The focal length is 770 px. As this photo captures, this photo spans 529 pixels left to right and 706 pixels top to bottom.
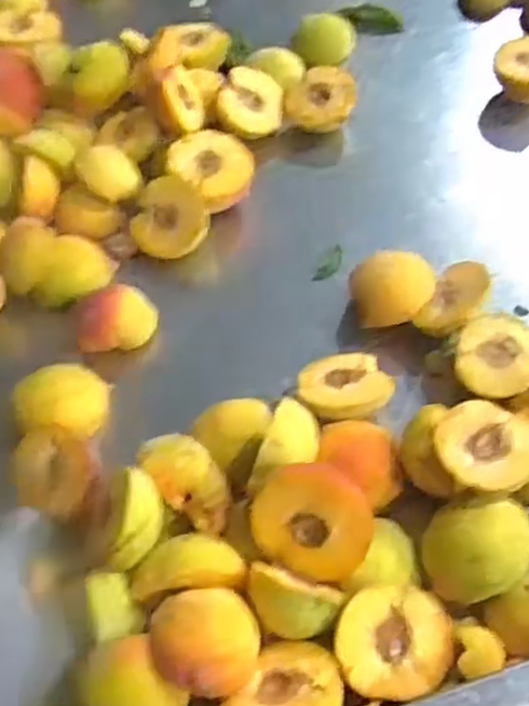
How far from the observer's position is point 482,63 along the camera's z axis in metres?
0.711

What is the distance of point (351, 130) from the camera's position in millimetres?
697

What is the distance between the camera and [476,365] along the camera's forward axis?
50.0 centimetres

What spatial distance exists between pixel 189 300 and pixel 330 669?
0.338 meters

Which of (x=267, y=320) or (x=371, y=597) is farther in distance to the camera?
(x=267, y=320)

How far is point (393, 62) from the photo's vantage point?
74.6cm

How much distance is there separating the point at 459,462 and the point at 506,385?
0.085m

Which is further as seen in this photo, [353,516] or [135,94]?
[135,94]

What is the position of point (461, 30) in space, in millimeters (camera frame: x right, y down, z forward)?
(192, -313, 760)

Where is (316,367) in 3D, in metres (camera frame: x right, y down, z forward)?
(0.035, 0.010, 0.516)

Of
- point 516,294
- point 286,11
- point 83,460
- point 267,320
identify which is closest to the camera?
point 83,460

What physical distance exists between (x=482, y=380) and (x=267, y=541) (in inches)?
7.08

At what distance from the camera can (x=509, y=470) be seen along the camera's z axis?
0.426 m

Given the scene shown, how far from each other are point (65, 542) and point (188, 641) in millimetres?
93

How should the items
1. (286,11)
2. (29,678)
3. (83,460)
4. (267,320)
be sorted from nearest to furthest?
1. (29,678)
2. (83,460)
3. (267,320)
4. (286,11)

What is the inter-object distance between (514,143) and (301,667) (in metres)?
0.478

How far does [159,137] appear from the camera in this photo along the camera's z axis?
0.665 metres

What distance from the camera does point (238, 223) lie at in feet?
2.151

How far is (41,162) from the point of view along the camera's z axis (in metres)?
0.628

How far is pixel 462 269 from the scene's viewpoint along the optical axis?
53.9 centimetres

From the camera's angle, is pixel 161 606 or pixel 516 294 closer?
pixel 161 606

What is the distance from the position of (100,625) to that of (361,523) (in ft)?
0.483

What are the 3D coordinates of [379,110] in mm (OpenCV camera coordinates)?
(104, -218, 702)
